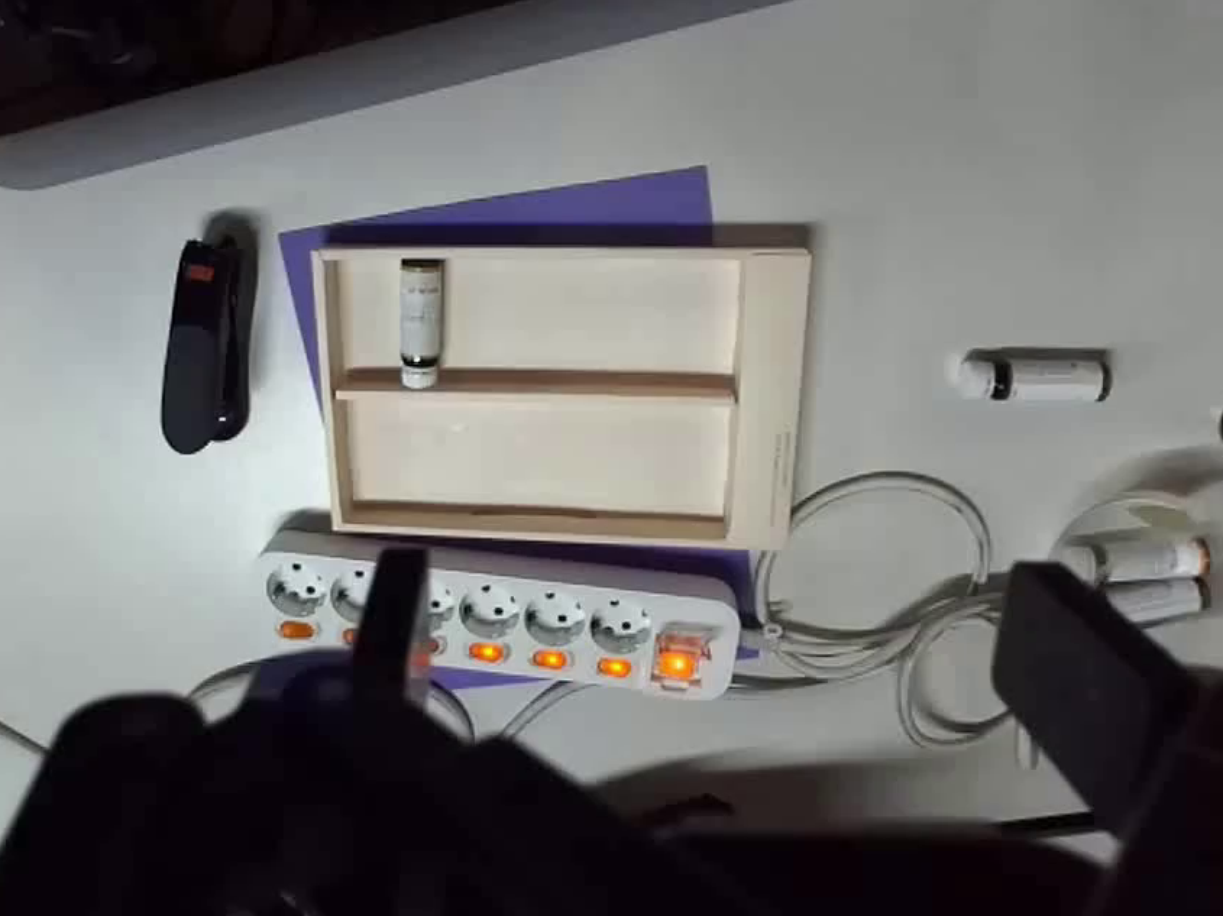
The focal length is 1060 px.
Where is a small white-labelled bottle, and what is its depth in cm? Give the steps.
Location: (421, 271)
Edges: (421, 259), (421, 388)
Size in pixels = 388 − 259 = 129 px
Actual size ≈ 7.8 cm
Depth = focal length × actual size / size in pixels = 1060 × 7.8 / 129 = 64.1 cm
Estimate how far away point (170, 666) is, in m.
0.75
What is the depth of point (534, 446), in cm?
67.0
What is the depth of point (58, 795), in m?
0.10
